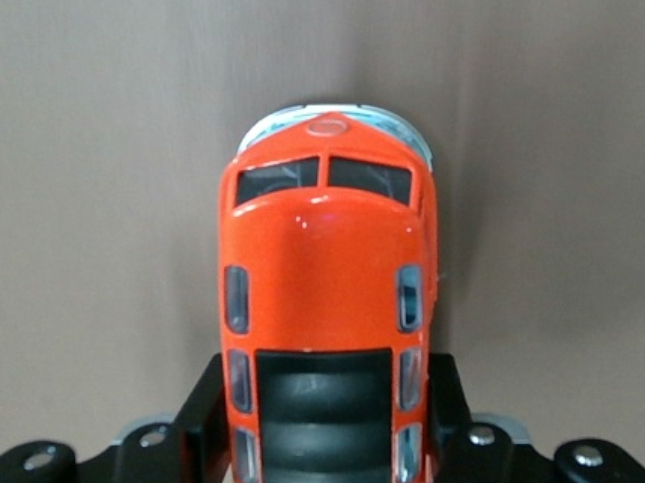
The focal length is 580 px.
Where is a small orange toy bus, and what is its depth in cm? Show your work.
Pixel: (328, 200)
Edge pixels: (221, 311), (432, 311)
Size in pixels = 432 - 221 = 211 px
True size ≈ 4.5 cm
Depth = focal length · true size / size in pixels = 580 · 4.5 / 211 = 12.4 cm
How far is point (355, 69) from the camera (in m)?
0.15
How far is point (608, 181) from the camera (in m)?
0.16
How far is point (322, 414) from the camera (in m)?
0.12
